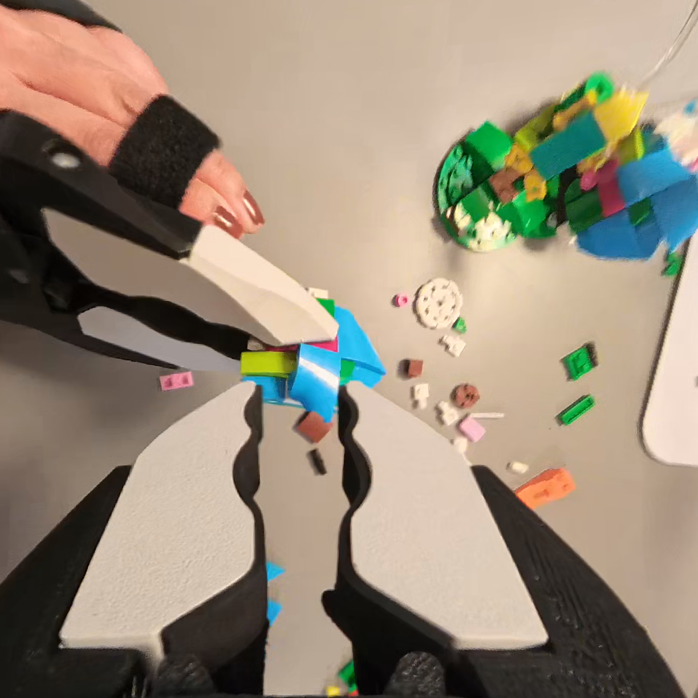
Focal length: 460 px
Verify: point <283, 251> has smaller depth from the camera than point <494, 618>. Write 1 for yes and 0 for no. 0
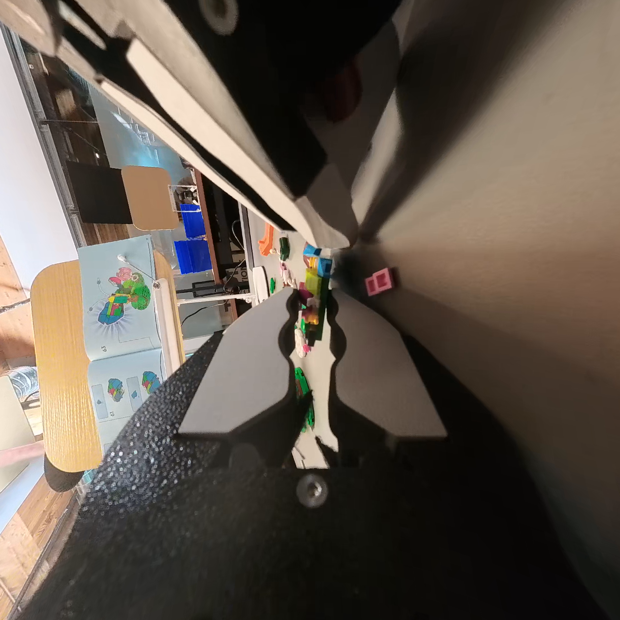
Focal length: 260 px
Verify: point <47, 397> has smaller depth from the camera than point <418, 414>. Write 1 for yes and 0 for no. 0
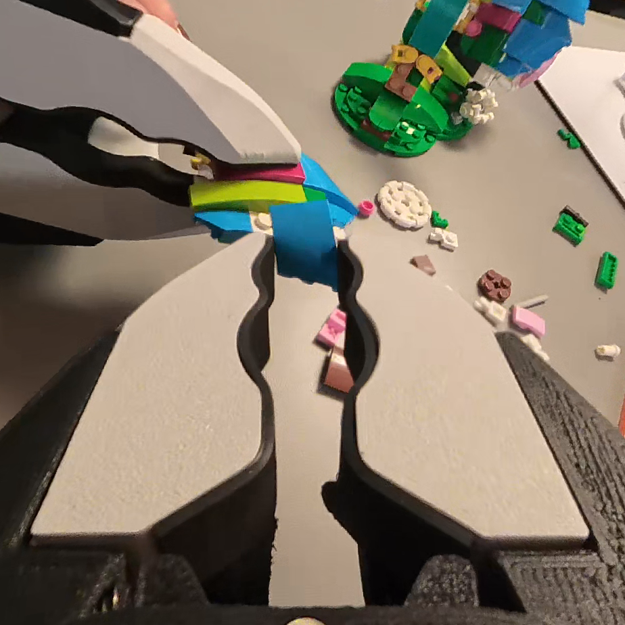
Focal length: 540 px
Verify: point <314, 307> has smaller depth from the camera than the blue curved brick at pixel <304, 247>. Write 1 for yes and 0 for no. 0
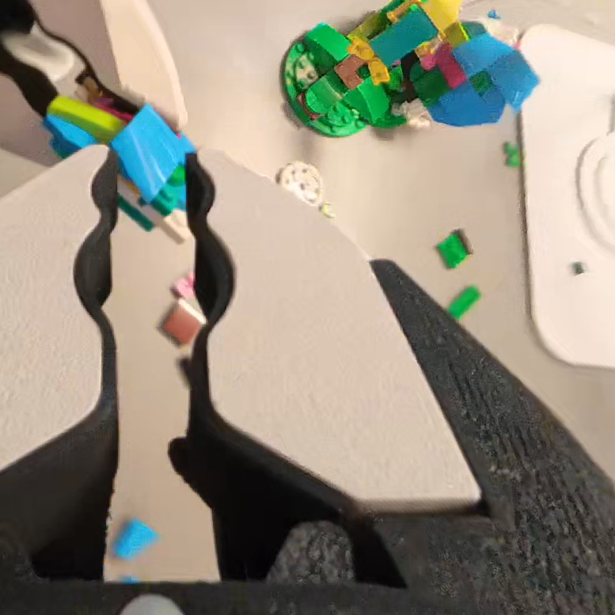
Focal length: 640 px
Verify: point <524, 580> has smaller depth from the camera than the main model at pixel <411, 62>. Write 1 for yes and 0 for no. 1
